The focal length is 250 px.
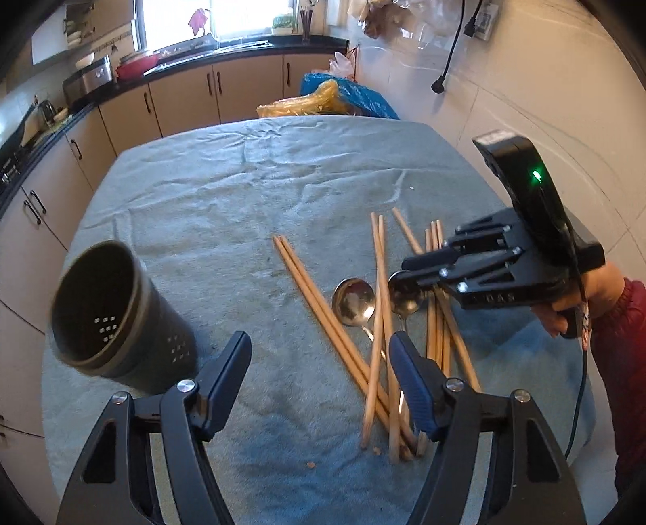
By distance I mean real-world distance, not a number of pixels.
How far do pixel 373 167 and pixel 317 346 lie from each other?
0.27m

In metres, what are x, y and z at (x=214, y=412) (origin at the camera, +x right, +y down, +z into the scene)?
(-0.040, 0.053, 0.075)

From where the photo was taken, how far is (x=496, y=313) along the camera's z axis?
0.22 m

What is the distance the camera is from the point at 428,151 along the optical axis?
397 millimetres

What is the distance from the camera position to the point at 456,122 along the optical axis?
1.630ft

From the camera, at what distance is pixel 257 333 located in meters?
0.20

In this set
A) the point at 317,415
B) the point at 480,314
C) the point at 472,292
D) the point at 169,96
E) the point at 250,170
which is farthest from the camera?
the point at 169,96

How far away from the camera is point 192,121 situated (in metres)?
1.08

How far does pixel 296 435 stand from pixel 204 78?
1.45m

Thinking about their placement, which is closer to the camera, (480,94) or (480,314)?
(480,314)

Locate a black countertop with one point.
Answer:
[286,47]

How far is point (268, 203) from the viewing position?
0.28 metres

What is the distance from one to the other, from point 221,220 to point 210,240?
30mm

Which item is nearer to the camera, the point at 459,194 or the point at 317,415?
the point at 317,415

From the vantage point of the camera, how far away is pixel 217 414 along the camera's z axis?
3.03 inches

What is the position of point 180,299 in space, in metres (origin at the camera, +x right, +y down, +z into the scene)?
(-0.131, 0.027, 0.204)

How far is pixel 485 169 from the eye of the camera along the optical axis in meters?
0.46

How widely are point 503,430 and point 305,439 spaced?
143 mm
